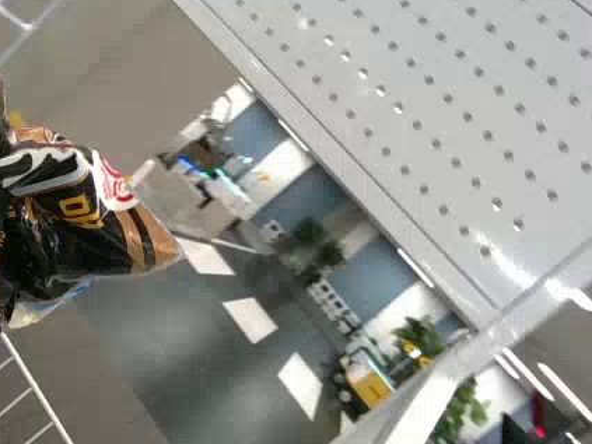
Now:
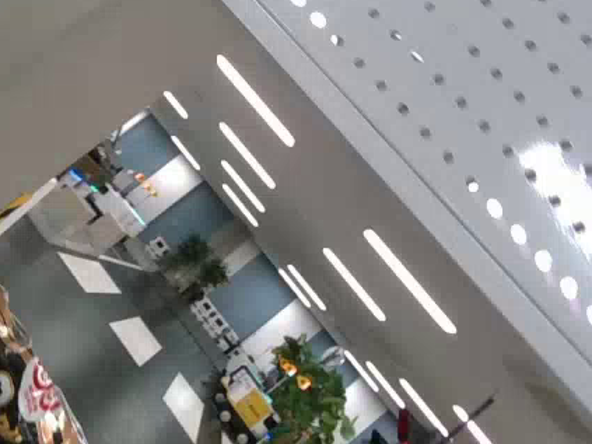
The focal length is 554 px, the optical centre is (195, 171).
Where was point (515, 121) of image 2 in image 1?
[369, 49]
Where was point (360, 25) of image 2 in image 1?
out of view
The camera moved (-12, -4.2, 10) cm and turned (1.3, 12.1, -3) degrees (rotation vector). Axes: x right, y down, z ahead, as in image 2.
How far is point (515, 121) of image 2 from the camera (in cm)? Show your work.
In image 1: (369, 49)
Lens distortion: small
Corrected for the turn = (369, 49) rotated by (-1.3, -12.1, 3) degrees = (252, 73)
Disparity in x = 252 - 515 = -263 px
Pixels from centre = 252 - 195 = 57 px
Depth = (focal length · move right - pixels from centre · move ahead) / disparity = (554 · (-12) - 57 · 10) / (-263) = (-6648 - 570) / (-263) = -7218 / (-263) = 27.4 cm
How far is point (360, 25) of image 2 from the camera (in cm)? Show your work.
In image 1: out of view, so can't triangulate
Depth ≈ 28.7 cm
